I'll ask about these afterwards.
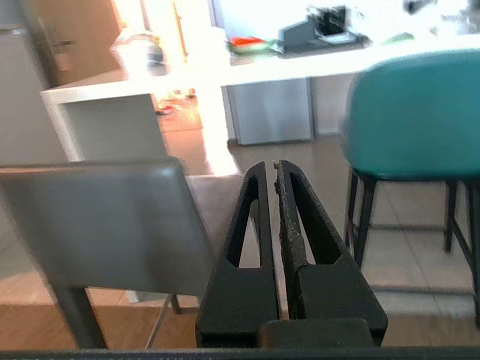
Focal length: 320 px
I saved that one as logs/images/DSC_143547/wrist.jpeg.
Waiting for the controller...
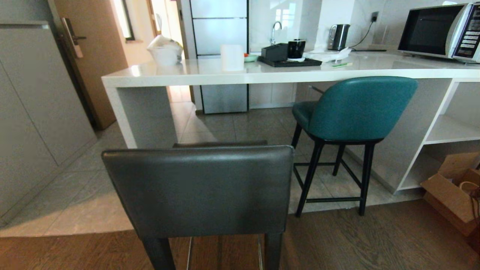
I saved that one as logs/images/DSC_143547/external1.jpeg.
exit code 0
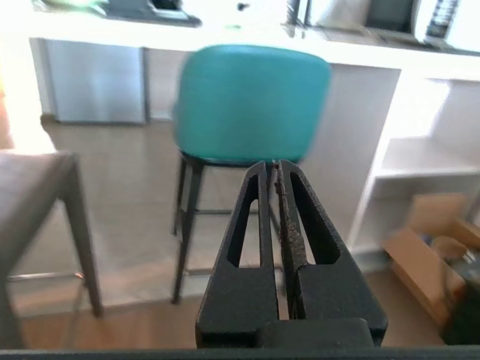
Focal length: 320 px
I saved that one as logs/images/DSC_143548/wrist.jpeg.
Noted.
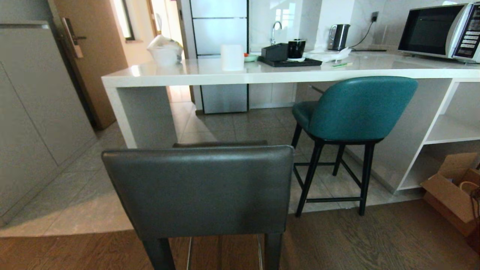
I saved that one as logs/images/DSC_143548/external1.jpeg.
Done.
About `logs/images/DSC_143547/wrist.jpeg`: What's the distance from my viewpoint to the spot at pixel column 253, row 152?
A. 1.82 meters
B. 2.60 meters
B. 2.60 meters
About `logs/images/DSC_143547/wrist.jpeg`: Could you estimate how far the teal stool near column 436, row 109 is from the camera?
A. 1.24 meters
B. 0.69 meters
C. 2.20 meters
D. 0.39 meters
B. 0.69 meters
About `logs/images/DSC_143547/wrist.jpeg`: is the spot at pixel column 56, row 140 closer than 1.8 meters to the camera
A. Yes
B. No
B. No
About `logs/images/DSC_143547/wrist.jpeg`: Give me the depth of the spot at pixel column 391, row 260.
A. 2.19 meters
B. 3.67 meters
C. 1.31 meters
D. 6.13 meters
C. 1.31 meters
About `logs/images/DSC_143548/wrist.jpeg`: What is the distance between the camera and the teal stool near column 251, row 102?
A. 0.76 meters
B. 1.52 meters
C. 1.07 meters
A. 0.76 meters
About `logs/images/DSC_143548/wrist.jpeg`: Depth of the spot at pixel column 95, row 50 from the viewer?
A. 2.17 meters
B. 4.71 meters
A. 2.17 meters
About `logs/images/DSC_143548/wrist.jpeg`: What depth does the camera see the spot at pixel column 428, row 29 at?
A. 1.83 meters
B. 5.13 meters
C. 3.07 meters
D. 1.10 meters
D. 1.10 meters
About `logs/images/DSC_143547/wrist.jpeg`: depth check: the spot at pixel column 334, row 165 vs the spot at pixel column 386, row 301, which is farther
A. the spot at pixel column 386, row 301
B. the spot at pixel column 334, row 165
B. the spot at pixel column 334, row 165
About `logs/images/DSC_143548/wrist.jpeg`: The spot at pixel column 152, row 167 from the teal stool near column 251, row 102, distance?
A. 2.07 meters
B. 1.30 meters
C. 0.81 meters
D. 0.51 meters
B. 1.30 meters
